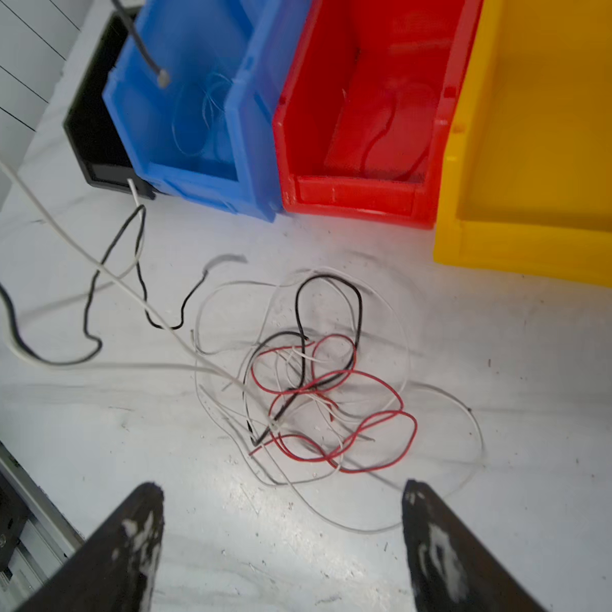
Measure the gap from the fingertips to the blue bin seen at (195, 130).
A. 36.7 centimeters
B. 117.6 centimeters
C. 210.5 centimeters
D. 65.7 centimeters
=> A
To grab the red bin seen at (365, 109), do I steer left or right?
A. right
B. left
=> A
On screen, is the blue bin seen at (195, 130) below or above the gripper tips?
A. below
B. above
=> B
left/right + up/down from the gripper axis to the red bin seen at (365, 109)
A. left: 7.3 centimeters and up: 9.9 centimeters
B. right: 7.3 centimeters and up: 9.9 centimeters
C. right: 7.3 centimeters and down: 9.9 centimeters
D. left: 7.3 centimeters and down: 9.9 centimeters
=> B
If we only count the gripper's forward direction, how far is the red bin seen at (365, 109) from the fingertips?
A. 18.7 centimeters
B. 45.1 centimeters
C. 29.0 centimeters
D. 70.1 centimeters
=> C
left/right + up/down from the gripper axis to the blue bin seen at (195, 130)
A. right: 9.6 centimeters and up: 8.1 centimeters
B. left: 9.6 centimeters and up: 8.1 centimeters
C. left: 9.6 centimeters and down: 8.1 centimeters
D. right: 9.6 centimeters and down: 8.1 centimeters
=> B
